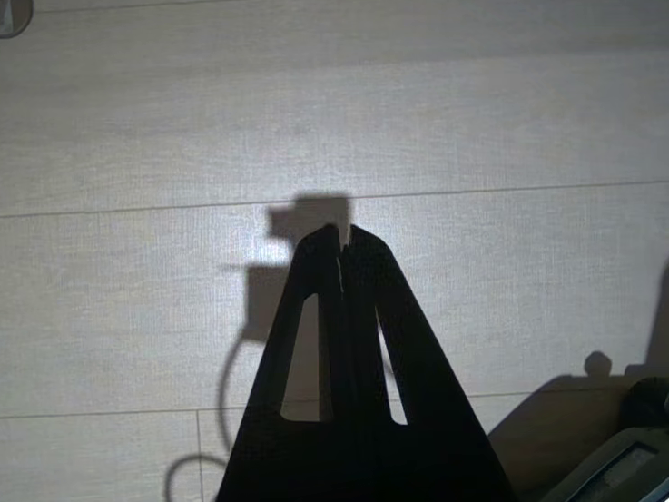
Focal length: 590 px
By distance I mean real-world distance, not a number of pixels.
How far are the spot at [185, 61] and the spot at [500, 396] from each other?
44.4 cm.
How far are the spot at [258, 147] and the spot at [587, 123] from each other?
31.6 cm.
How far are the spot at [45, 148] and the spot at [215, 113] from each other?
17.0 cm.
How far is the spot at [45, 148] from me, looking through this camera?
55.8 cm.
